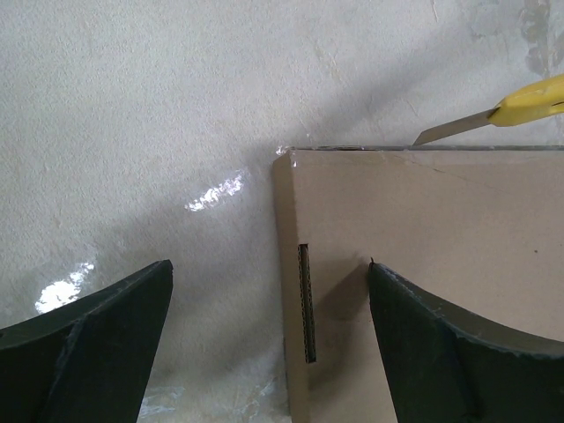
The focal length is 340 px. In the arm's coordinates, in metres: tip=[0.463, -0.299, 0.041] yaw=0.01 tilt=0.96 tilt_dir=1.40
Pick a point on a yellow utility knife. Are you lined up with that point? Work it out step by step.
Yellow utility knife: pixel (539, 100)
Spot straight below the gripper: (258, 267)
Offset right in the image ≈ 0.074 m
Offset up in the image ≈ 0.056 m
Image right, in the arm's axes = (cos(yaw), sin(yaw)) = (cos(0.01), sin(0.01)) = (1.000, 0.010)
Image up, in the arm's axes = (-sin(yaw), cos(yaw)) = (-0.010, 1.000)
Move = offset right × image right + offset up × image up = 0.074 × (1.000, 0.010) + 0.056 × (-0.010, 1.000) = (0.073, 0.057) m
Goal = tip + move = (0.463, -0.299) + (0.073, 0.057) = (0.536, -0.242) m
Distance to move = √(0.073² + 0.057²) = 0.093 m
Lined up (within 0.02 m)? 0.093 ≥ 0.02, so no
